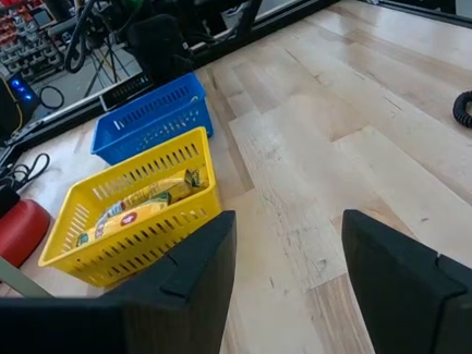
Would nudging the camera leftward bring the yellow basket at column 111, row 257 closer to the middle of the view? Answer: yes
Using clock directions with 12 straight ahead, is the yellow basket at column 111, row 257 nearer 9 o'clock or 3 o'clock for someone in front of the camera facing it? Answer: 3 o'clock
